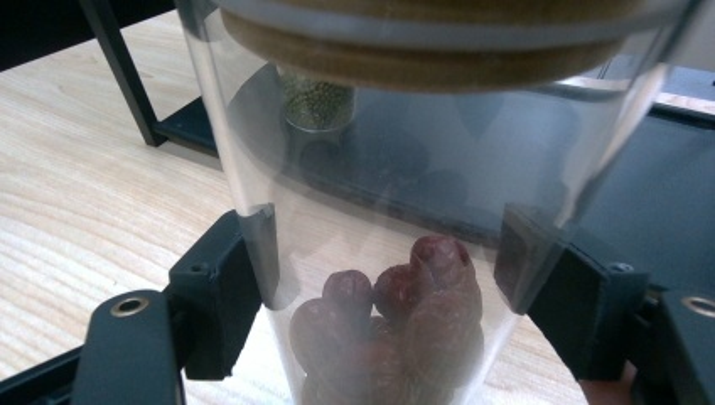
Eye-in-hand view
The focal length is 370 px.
| point (589, 255) depth estimate | 7.2 cm |
| depth at point (71, 340) | 15.7 cm |
| point (607, 353) vs point (633, 167) closest | point (607, 353) |
| closest to lens, point (516, 363) or point (198, 307) | point (198, 307) |
| point (606, 334) depth from viewpoint | 6.9 cm |
| dist point (607, 353) to point (633, 167) | 22.6 cm |
